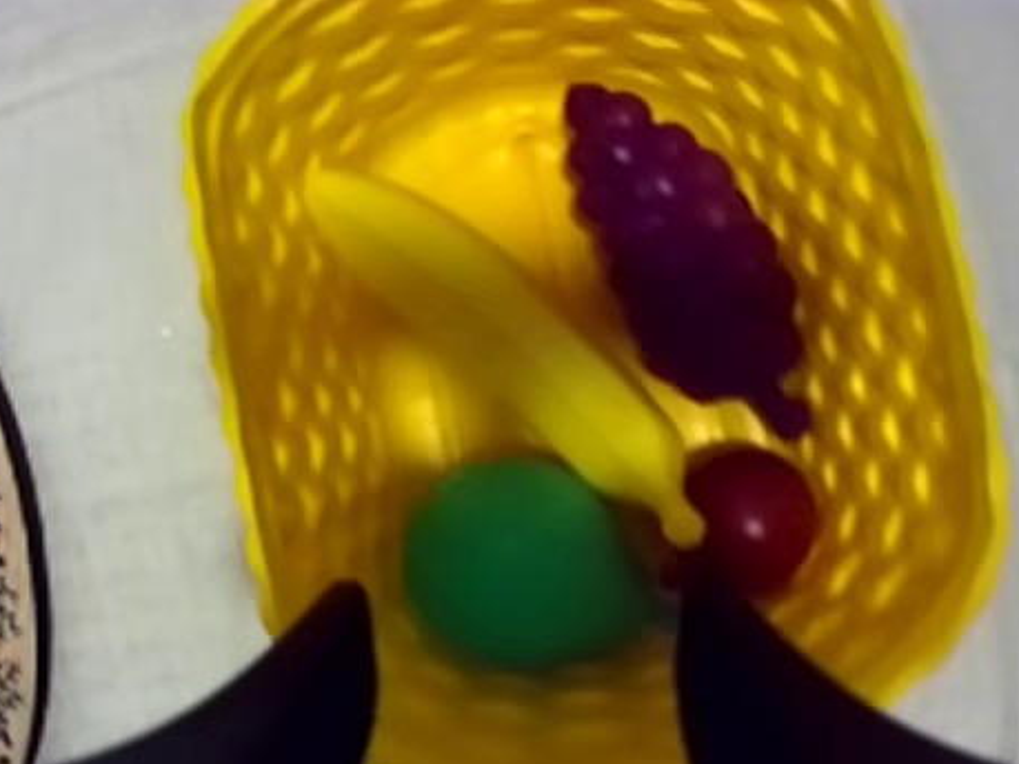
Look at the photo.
If this image were projected onto a thin screen and watched from behind the screen, would the small red fruit at (760, 518) appear to the left or right of the yellow banana? Answer: left
Measuring horizontal pixel position from the image's left edge, is the green pear nearer to that edge than the small red fruit at (760, 518)? Answer: yes
In standard image coordinates, where y grows downward, which of the green pear or the yellow banana has the larger y value? Answer: the green pear
